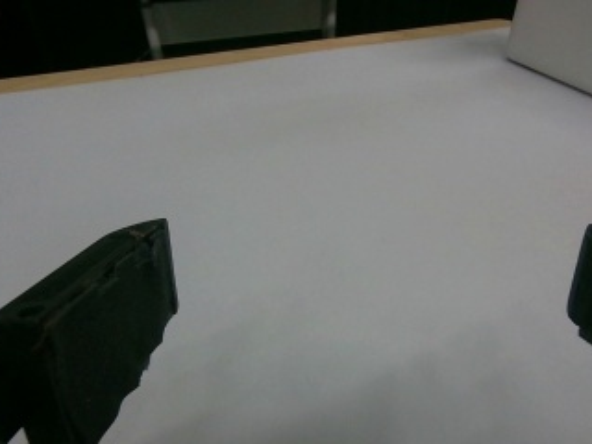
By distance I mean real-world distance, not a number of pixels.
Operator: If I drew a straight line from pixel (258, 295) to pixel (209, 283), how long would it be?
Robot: 24 millimeters
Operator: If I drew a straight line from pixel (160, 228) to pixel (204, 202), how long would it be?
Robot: 154 millimeters
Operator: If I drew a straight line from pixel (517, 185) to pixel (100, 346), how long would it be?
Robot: 257 millimeters
